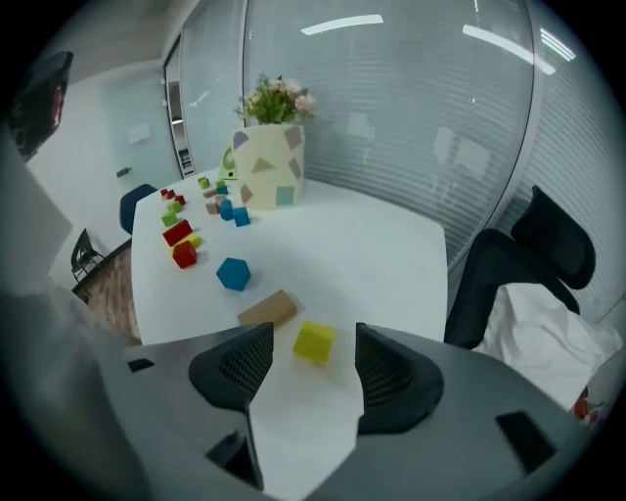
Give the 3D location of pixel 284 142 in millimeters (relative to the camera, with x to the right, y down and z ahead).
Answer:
(-60, -221, 259)

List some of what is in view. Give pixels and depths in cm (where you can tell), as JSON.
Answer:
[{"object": "tan block", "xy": [266, 308], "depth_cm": 15.1}, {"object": "blue block", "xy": [233, 273], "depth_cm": 17.1}, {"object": "yellow block", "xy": [313, 343]}, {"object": "container", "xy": [266, 167], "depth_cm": 28.0}]

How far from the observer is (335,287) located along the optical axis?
19.4 cm

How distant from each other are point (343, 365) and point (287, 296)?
94 millimetres

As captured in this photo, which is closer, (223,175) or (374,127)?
(374,127)

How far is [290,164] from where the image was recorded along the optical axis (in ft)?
0.98

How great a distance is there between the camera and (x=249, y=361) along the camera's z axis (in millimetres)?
64

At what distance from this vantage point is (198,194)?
17.75 inches

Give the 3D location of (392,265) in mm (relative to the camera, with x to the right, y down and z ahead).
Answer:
(130, 25, 226)

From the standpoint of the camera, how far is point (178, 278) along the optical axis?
18.6cm

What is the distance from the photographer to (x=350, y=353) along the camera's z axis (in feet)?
0.43

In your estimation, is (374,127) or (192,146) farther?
(192,146)

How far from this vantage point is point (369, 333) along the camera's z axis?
75mm

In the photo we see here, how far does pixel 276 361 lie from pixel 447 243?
593mm

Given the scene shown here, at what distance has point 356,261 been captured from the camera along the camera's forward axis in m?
0.23

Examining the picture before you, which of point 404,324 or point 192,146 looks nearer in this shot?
point 404,324

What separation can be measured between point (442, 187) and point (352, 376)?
52.2 centimetres

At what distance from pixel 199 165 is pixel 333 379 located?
1808 mm
